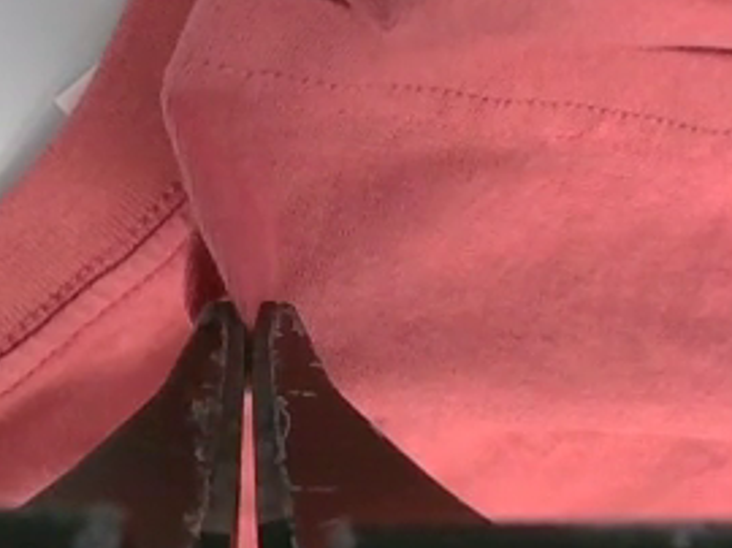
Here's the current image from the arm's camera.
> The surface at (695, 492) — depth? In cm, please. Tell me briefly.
21.0 centimeters, roughly.
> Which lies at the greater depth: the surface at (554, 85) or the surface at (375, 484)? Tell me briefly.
The surface at (554, 85) is the more distant one.
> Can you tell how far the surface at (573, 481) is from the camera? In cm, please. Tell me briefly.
Close to 20.3 centimeters.
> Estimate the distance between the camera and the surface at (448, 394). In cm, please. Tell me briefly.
It's roughly 17.6 centimeters from the lens.
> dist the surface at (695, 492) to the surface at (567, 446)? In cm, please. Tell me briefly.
About 3.1 centimeters apart.
